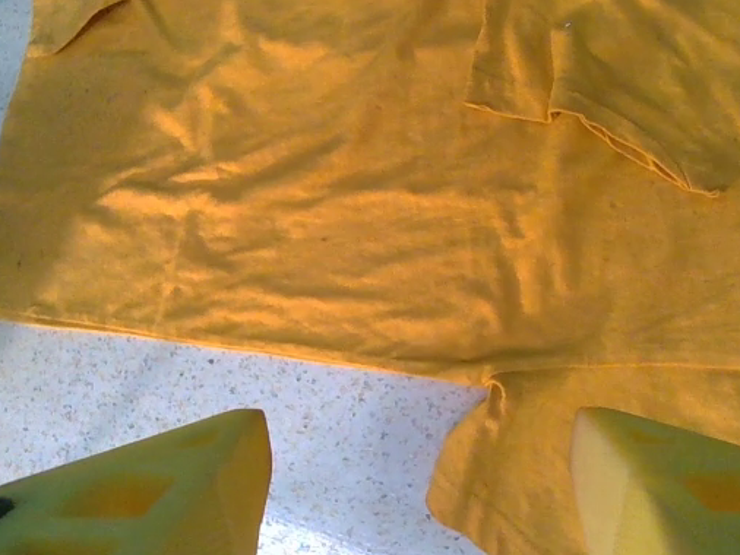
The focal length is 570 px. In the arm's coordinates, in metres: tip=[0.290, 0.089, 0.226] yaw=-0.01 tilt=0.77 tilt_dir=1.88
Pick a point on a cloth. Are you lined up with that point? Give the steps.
Cloth: at (301, 132)
Going straight down, the gripper lands at: (541, 398)
Error right in the picture ≈ -0.140 m
Error up in the picture ≈ 0.164 m
Picture right, in the arm's axes = (cos(yaw), sin(yaw)) = (cos(-0.01), sin(-0.01)) = (1.000, -0.010)
Picture up, in the arm's axes = (-sin(yaw), cos(yaw)) = (0.010, 1.000)
Move = error right * picture right + error up * picture up = -0.140 * (1.000, -0.010) + 0.164 * (0.010, 1.000) = (-0.138, 0.165) m
Goal = tip + move = (0.290, 0.089) + (-0.138, 0.165) = (0.152, 0.254) m
Distance to move = sqrt((-0.138)^2 + 0.165^2) = 0.215 m
Lined up (within 0.02 m)? 0.215 >= 0.02, so no
